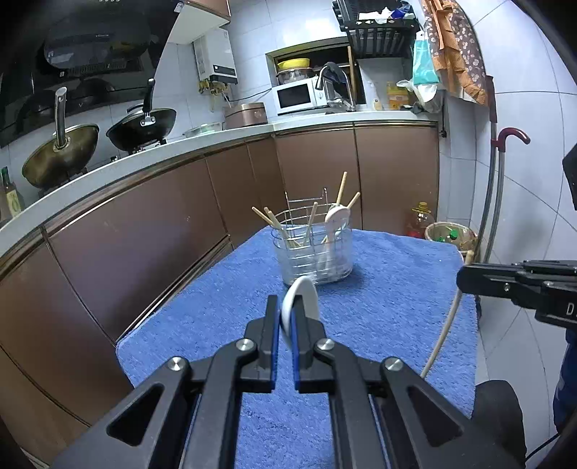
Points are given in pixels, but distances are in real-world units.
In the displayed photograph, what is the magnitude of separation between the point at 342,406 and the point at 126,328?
0.591 meters

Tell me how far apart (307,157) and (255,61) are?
3.656 ft

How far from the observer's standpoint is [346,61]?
1283mm

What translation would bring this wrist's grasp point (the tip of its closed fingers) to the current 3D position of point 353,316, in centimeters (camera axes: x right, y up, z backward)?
(11.4, -8.9, -21.1)

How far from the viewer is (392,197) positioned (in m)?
1.092

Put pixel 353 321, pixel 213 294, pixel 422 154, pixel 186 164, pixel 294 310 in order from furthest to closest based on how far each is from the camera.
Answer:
1. pixel 422 154
2. pixel 186 164
3. pixel 213 294
4. pixel 353 321
5. pixel 294 310

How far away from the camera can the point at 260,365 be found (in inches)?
2.83

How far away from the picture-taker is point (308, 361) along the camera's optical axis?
2.86 inches

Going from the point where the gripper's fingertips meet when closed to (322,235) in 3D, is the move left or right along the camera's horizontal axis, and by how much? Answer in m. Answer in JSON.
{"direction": "right", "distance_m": 0.065}

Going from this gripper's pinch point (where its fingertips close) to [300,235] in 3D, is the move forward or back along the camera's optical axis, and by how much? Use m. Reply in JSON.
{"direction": "forward", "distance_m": 0.251}

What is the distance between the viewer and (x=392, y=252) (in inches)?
18.45

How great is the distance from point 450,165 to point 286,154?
34.44 inches

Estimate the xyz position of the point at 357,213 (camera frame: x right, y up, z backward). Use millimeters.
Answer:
(416, 168, -1223)

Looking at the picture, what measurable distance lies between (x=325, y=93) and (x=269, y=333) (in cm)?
168.0

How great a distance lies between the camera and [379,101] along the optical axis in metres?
1.232

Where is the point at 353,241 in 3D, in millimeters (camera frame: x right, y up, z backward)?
(171, 4, -541)

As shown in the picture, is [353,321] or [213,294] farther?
[213,294]

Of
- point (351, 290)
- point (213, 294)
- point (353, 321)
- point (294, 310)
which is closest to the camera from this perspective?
point (294, 310)

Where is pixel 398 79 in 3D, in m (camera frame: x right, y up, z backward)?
(0.799, 1.157, -1.097)

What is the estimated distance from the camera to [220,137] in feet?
2.416

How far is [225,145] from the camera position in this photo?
0.782m

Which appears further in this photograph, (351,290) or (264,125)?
(264,125)

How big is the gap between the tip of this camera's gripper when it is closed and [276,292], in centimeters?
31.0

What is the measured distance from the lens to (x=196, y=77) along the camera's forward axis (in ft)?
3.888

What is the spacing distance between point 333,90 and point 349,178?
74.4cm

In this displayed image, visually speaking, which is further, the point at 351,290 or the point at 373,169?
the point at 373,169

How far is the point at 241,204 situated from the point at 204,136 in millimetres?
334
